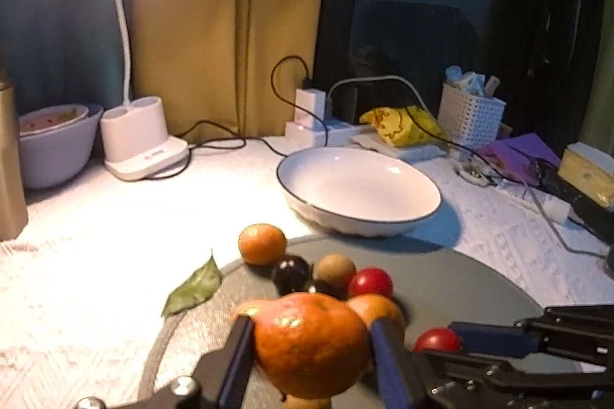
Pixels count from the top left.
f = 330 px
Looking at this image, is the larger orange at (314, 348) placed to the right or the left of the green leaf?

right

is the green leaf down or up from the lilac bowl at (53, 156) in the photo? one word answer

down

Does the larger orange at (314, 348) measure over 9cm across?

no

Which way must the lilac bowl at (53, 156) move to reach the green leaf, left or right?

right

To reach the red tomato at (370, 281), which vertical direction in the picture must the lilac bowl at (53, 156) travel?

down

Moving the lilac bowl at (53, 156) horizontally to reach the red tomato at (370, 281): right or left?

right

The larger orange at (314, 348) doesn't move, so does the red tomato at (370, 281) have to travel farther from the camera or closer to the camera to get to it?

closer

In image coordinates, must the larger orange at (314, 348) move up or down to reach the lilac bowl at (53, 156)?

up

